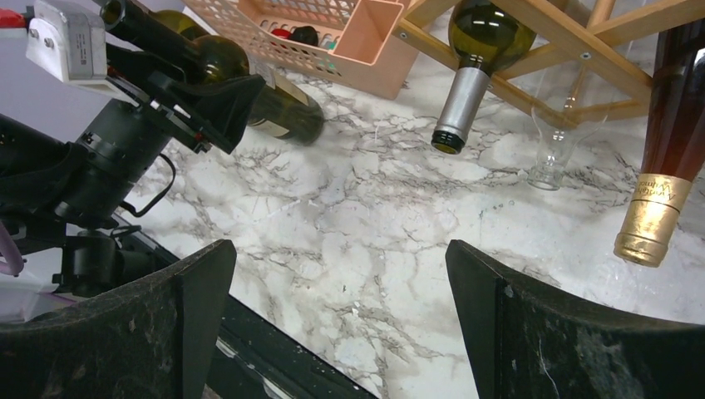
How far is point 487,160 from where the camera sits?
0.434 metres

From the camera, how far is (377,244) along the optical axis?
465mm

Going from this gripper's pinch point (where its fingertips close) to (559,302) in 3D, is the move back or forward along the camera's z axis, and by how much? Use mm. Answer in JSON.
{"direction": "back", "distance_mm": 67}

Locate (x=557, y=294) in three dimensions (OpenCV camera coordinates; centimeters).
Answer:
(5.1, 2.3, 8.9)

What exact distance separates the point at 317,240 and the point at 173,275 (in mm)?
400

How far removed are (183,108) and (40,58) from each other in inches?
3.57

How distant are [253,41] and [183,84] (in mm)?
302

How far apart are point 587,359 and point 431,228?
15.17 inches

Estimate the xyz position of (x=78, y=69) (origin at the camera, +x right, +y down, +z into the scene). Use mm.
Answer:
(-187, -90, 242)

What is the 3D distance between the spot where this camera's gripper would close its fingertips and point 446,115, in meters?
0.192

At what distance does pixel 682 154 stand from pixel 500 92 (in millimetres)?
168

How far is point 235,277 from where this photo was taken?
1.776 feet

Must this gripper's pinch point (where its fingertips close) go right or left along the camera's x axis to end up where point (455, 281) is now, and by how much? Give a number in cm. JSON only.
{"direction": "right", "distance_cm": 4.4}

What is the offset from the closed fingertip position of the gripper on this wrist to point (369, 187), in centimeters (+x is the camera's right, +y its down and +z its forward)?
(2.5, -3.8, 33.8)

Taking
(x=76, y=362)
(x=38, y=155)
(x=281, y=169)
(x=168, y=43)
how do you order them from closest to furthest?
1. (x=76, y=362)
2. (x=38, y=155)
3. (x=168, y=43)
4. (x=281, y=169)

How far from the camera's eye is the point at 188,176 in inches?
24.71

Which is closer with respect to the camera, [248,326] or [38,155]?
[38,155]

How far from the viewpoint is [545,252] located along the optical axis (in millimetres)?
388

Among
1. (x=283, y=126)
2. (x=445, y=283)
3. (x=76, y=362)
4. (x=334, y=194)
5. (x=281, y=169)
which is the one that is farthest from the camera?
(x=281, y=169)

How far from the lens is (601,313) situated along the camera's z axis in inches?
2.88

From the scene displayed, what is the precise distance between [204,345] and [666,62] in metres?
0.346

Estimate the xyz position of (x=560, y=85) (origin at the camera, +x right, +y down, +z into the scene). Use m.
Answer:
(0.204, -0.115, 0.353)

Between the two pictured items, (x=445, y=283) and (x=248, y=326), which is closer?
(x=445, y=283)

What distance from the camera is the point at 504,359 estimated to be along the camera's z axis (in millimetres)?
94

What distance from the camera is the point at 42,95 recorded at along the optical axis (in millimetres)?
635

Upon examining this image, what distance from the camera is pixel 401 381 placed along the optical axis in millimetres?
417

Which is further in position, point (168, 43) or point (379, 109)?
point (379, 109)
